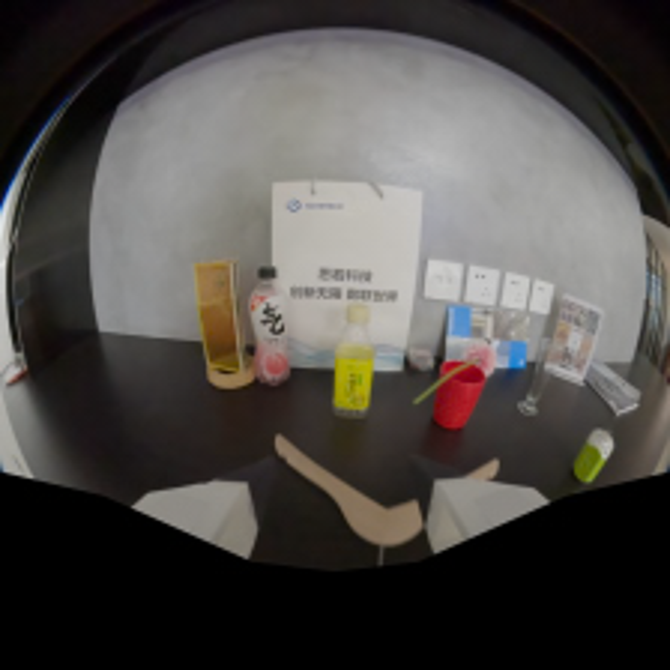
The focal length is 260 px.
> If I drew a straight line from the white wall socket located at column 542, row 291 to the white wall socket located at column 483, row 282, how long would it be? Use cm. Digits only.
20.1
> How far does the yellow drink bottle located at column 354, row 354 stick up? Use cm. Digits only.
16.3
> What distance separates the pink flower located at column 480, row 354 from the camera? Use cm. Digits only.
37.5
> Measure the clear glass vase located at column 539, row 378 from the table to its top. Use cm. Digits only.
13.3
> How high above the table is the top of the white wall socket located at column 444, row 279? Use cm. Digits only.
22.1
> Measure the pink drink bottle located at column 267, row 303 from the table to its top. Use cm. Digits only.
19.5
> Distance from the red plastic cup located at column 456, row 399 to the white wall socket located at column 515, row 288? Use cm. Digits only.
37.5
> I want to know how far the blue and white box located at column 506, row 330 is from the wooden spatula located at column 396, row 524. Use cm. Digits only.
52.8
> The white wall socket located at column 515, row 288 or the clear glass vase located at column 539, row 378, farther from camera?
white wall socket
